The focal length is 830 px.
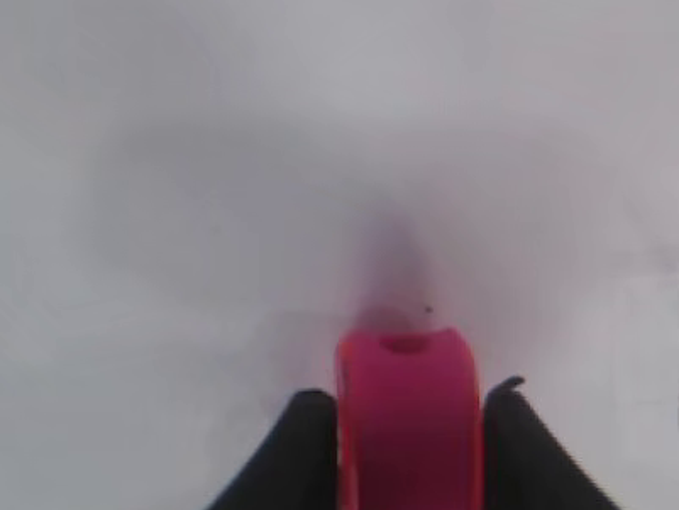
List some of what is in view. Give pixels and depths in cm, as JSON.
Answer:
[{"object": "pink sharpener", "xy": [410, 487], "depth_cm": 10.5}]

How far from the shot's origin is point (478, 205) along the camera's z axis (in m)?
0.133

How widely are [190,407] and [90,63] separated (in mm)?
56

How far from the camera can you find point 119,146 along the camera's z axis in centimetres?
12.5

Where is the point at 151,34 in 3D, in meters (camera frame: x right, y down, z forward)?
(-0.027, -0.031, 0.120)

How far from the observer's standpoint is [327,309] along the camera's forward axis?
136mm

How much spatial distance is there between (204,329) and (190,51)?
0.143 feet

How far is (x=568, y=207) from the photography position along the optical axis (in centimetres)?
13.4

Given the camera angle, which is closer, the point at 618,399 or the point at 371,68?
the point at 371,68

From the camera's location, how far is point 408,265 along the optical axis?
5.31 inches

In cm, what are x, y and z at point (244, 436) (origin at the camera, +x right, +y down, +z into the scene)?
(-1.6, 3.0, 14.2)

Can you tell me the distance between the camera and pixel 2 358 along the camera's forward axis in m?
0.134

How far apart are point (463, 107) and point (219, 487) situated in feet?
0.248

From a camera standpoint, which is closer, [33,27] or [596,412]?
[33,27]

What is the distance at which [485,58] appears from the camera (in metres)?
0.126

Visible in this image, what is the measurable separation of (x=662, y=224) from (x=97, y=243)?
0.091 m

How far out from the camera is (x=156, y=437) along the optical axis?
0.461 ft
